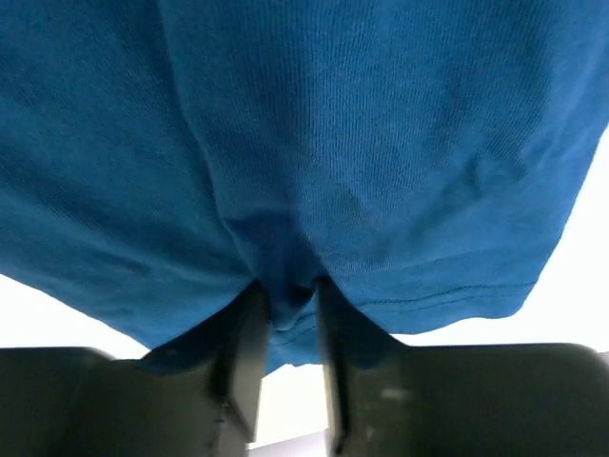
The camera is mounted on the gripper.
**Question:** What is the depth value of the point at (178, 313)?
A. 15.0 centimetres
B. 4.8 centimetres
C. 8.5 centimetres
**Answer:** A.

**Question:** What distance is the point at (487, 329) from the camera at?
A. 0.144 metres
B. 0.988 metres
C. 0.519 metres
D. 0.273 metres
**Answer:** D.

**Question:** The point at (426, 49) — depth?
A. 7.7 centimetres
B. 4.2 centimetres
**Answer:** A.

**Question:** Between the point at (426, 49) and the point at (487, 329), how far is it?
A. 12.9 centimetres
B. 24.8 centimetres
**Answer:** B.

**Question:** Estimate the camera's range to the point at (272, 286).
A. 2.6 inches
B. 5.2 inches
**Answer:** B.

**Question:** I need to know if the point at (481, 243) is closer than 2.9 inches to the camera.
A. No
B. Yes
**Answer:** A.

